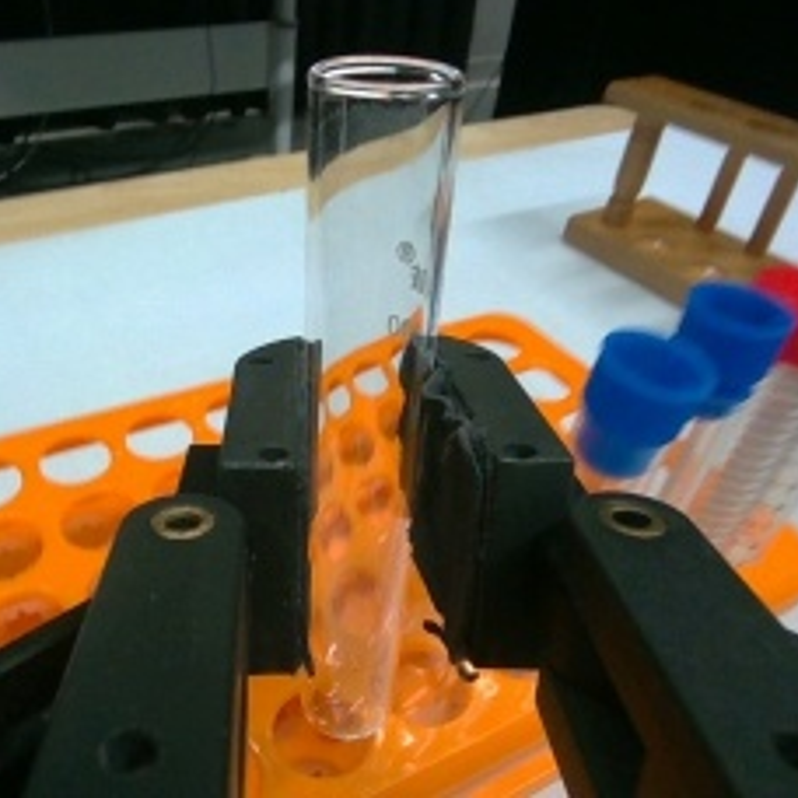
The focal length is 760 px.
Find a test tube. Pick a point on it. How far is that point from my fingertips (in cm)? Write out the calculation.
Where the fingertips would meet: at (355, 430), depth: about 11.4 cm
Test tube: at (649, 386), depth: about 10.6 cm
Ahead = object depth - fingertip depth = 10.6 - 11.4 = -0.8 cm
Right of the fingertips: about 4.1 cm
Down from the fingertips: about -0.7 cm
Total distance = sqrt(ahead^2 + right^2 + down^2) = sqrt((-0.8)^2 + 4.1^2 + (-0.7)^2) = 4.2 cm
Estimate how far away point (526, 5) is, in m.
1.443
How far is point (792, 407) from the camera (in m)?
0.137
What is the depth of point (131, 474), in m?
0.191
